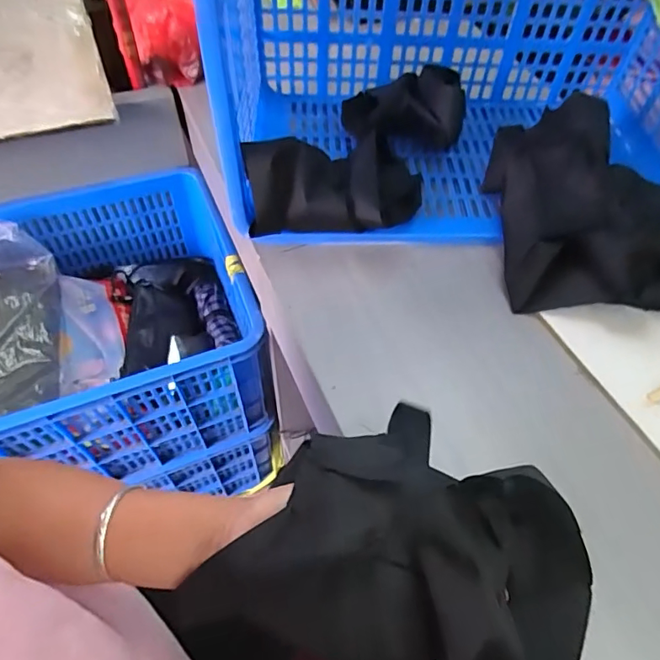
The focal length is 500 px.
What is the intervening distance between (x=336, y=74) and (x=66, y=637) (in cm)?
73.5

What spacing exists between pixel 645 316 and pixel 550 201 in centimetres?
17.4

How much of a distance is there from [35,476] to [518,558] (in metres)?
0.35

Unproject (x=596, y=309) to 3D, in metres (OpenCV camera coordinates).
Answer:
(0.310, -0.024, 0.569)

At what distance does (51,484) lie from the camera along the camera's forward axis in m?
0.37

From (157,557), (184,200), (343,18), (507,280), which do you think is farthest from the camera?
(184,200)

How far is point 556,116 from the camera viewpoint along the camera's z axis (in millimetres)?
607

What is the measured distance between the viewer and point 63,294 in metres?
0.90

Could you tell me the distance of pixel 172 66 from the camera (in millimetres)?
787

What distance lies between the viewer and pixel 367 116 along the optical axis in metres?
0.70

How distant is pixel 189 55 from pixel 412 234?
0.47 m

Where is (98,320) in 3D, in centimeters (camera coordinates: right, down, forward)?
(-40.7, -1.8, 89.5)

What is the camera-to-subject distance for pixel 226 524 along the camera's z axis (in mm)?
338

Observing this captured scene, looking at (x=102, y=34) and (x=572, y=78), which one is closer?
(x=572, y=78)

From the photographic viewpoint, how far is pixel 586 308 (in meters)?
0.57

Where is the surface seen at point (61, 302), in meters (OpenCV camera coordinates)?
(-0.463, -0.049, 0.882)

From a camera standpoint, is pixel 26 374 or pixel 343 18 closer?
pixel 343 18

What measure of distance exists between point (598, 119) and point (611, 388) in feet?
1.05

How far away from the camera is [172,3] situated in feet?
2.40

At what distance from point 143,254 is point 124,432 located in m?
0.38

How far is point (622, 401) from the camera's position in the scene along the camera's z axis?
0.51 meters

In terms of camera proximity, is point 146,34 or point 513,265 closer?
point 513,265

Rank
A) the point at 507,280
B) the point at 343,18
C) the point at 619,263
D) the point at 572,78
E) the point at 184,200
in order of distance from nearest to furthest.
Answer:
the point at 619,263, the point at 507,280, the point at 343,18, the point at 572,78, the point at 184,200
